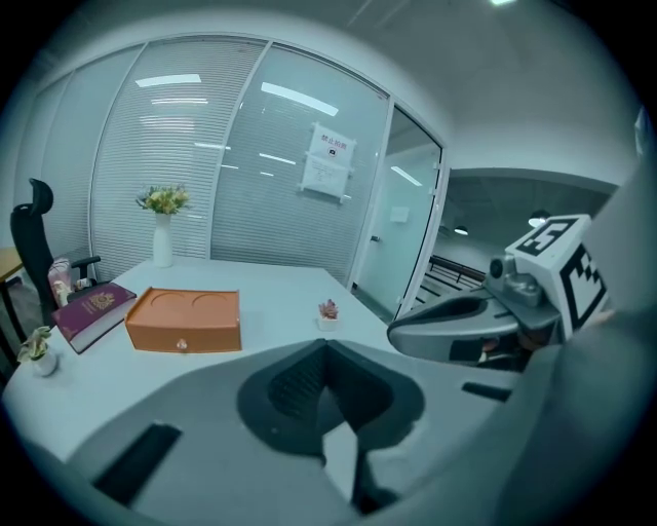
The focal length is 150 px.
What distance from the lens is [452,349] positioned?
8.3 cm

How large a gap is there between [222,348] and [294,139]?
3.754ft

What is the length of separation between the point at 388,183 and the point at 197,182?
2.383 m

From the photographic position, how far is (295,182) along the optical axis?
943 mm

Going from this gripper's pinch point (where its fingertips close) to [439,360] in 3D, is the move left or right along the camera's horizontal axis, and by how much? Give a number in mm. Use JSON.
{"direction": "right", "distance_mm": 77}

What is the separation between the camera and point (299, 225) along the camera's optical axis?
1051mm

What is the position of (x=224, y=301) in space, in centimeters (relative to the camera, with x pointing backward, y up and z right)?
(-32.9, -9.3, -24.5)

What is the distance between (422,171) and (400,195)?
44.2cm

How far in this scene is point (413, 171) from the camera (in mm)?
1767

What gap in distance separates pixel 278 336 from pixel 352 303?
0.345 m

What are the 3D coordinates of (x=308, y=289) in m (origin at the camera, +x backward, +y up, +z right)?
(-0.668, -0.114, -0.077)

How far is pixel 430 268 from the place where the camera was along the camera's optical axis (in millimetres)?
1891

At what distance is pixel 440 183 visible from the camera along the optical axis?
1.456 m

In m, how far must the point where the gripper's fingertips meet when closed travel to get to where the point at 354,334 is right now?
0.367

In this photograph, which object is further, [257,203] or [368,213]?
[368,213]

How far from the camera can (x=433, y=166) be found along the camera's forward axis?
1.503m

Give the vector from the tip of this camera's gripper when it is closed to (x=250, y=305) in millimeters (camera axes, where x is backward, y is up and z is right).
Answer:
(-347, -82, -247)

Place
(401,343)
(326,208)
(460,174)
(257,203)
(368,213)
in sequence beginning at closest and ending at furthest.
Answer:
(401,343) < (257,203) < (326,208) < (368,213) < (460,174)

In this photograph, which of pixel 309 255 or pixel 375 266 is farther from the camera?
pixel 375 266

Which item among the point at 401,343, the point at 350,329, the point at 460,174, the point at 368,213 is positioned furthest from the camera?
the point at 460,174

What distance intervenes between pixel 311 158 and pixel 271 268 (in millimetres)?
766

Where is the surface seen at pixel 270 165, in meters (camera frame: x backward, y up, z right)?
(-0.851, 0.613, -0.349)

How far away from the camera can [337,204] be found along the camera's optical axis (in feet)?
3.627

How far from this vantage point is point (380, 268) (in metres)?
2.225

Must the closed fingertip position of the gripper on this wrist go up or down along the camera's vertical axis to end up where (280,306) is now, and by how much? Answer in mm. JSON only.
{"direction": "down", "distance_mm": 92}

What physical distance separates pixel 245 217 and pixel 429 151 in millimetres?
2266

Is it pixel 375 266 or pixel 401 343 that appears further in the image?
pixel 375 266
